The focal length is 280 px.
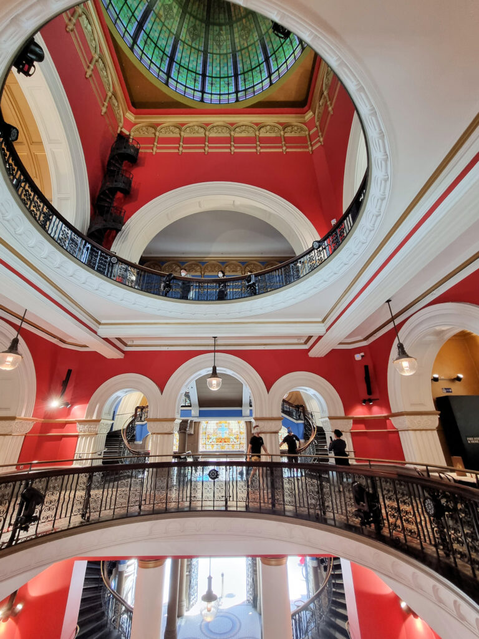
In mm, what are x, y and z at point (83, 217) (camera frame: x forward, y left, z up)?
(7875, 4325, 2834)

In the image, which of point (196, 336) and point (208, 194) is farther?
point (208, 194)

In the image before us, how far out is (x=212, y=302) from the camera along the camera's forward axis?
6879 mm

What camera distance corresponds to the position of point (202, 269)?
1158 centimetres

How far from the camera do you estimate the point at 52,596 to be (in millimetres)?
6258

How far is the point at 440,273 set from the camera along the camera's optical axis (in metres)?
4.71

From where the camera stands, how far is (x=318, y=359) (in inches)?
334

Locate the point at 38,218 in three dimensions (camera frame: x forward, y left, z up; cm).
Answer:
(482, 342, 171)

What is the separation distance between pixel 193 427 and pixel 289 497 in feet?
32.7

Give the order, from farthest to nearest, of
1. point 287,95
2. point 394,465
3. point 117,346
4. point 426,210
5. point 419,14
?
point 287,95
point 117,346
point 394,465
point 426,210
point 419,14

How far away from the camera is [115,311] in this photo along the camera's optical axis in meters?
6.56

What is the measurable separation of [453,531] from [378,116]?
4.53m

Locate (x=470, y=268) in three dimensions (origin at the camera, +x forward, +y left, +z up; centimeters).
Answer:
(437, -357, 79)

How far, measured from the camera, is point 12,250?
13.8ft

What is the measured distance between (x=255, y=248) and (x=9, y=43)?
9680mm

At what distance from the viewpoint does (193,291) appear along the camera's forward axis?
7625 mm

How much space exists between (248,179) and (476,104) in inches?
314

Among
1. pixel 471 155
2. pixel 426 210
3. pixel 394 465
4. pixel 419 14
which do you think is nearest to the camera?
pixel 419 14

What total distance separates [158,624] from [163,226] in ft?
32.3

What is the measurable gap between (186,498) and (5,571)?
9.86ft

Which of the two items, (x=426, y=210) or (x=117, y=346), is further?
(x=117, y=346)

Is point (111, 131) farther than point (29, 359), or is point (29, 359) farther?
point (111, 131)

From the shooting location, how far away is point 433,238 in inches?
140
